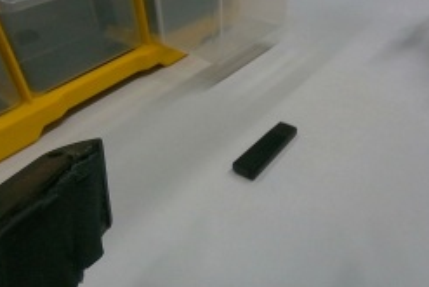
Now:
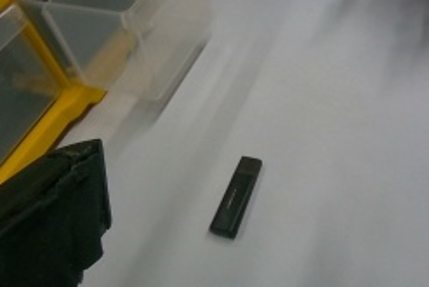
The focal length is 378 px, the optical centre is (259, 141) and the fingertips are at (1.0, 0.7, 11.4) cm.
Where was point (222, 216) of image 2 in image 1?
[247, 157]
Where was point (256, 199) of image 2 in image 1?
[283, 156]
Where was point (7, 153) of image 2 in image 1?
[80, 73]
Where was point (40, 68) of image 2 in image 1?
[131, 20]
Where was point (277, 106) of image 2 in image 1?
[323, 98]
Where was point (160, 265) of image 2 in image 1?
[179, 184]
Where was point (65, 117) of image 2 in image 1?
[136, 63]
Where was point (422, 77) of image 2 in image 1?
out of view
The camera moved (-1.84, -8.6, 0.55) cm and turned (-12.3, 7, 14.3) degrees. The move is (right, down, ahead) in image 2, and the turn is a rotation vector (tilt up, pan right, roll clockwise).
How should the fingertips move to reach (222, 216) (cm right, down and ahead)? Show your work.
Same point in image 1: (247, 157)
Lens distortion: small
Without the rotation = (247, 157) rotated by (12.3, -7, -14.3) degrees = (194, 84)
Parallax in y = 84 - 216 = -132 px
Pixels from centre = 84 - 141 = -57 px
Depth = (focal length * move down - pixels from centre * move ahead) / parallax = (378 * (-8.6) - (-57) * 0.55) / (-132) = (-3250.8 - (-31.35)) / (-132) = -3219.45 / (-132) = 24.4 cm
Right of the camera = (x - centre x) * depth / focal length = (222 - 259) * 24.4 / 378 = -2.4 cm
Down from the camera = (y - centre y) * depth / focal length = (216 - 141) * 24.4 / 378 = 4.8 cm
Offset = (right, down, depth) - fingertips = (-2.4, 4.8, 24.4) - (1.0, 0.7, 11.4) = (-3.4, 4.1, 13.0) cm
Between the fingers? no
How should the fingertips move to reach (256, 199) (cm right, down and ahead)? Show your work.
Same point in image 1: (283, 156)
Lens distortion: small
Without the rotation = (283, 156) rotated by (12.3, -7, -14.3) degrees = (230, 74)
Parallax in y = 74 - 199 = -125 px
Pixels from centre = 74 - 141 = -67 px
Depth = (focal length * move down - pixels from centre * move ahead) / parallax = (378 * (-8.6) - (-67) * 0.55) / (-125) = (-3250.8 - (-36.85)) / (-125) = -3213.95 / (-125) = 25.7 cm
Right of the camera = (x - centre x) * depth / focal length = (256 - 259) * 25.7 / 378 = -0.2 cm
Down from the camera = (y - centre y) * depth / focal length = (199 - 141) * 25.7 / 378 = 3.9 cm
Offset = (right, down, depth) - fingertips = (-0.2, 3.9, 25.7) - (1.0, 0.7, 11.4) = (-1.2, 3.2, 14.3) cm
Between the fingers? no
